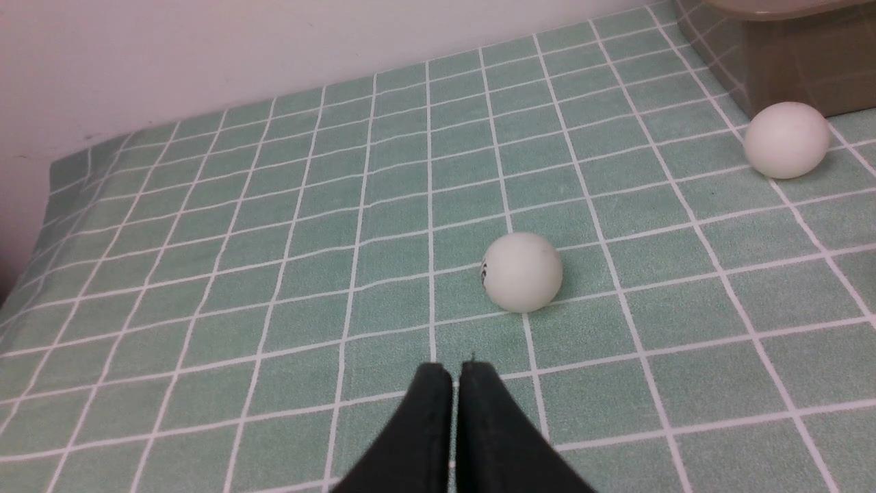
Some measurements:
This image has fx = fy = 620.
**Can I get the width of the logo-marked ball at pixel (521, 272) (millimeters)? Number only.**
40

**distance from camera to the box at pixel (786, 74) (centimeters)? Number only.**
32.9

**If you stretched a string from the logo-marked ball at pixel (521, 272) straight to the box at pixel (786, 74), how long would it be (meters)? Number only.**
0.182

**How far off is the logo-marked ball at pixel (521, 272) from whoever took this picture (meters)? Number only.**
0.291

